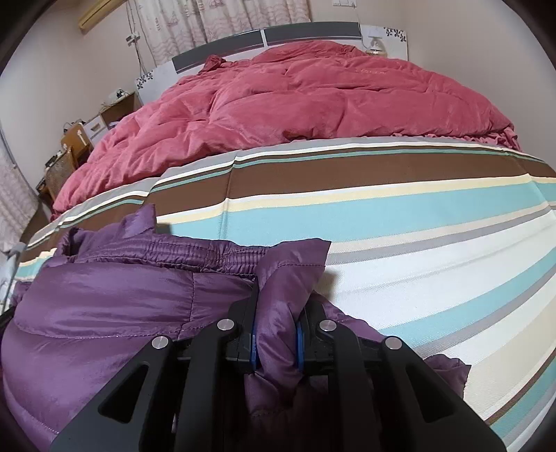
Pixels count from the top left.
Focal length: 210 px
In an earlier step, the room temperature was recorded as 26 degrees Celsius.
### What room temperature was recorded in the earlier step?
The recorded room temperature was 26 degrees Celsius.

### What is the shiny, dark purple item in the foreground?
It appears to be a padded jacket.

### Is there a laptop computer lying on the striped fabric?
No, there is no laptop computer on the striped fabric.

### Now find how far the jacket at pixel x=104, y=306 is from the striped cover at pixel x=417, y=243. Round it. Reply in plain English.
Approximately 9 in.

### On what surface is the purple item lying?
A bed with a striped cover.

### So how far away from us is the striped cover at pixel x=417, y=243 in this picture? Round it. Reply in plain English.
The depth is 5 in.

